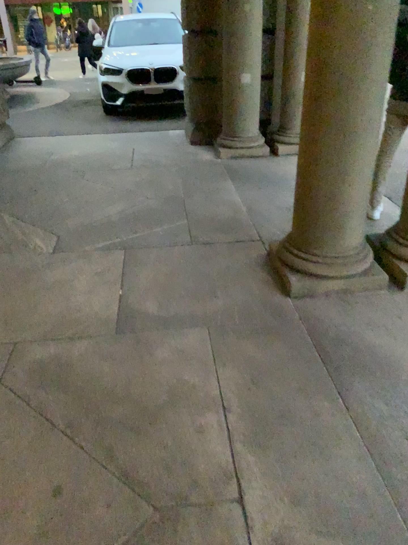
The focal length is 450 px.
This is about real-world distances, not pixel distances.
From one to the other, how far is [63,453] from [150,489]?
0.38 m

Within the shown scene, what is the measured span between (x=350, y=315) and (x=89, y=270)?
1.63 m

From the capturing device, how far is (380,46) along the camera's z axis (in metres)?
2.10

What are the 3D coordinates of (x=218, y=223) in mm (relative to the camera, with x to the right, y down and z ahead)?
(125, -340, 3580)

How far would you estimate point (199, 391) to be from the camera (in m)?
1.98

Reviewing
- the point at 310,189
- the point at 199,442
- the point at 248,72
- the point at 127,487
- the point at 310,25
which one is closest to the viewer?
the point at 127,487

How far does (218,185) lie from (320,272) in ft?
6.47

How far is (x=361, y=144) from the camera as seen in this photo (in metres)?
2.31

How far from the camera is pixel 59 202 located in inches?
160

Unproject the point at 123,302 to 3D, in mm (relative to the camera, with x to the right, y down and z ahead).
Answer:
(-460, 205, 2605)

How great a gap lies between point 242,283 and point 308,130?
97 centimetres

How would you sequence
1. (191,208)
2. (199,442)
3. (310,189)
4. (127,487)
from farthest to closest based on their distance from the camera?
(191,208) > (310,189) > (199,442) > (127,487)

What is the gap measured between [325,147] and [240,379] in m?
1.26

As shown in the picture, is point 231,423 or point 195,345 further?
point 195,345

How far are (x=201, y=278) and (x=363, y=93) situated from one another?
1.36 metres

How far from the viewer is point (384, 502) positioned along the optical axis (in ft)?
4.99

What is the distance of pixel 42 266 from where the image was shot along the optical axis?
9.84ft

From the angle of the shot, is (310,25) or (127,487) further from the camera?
(310,25)

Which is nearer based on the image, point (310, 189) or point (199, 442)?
point (199, 442)

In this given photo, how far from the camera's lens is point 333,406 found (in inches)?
74.5

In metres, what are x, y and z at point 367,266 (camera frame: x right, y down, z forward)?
(0.99, 0.00, 2.73)

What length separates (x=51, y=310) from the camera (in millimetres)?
2545

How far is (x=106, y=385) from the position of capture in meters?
2.02
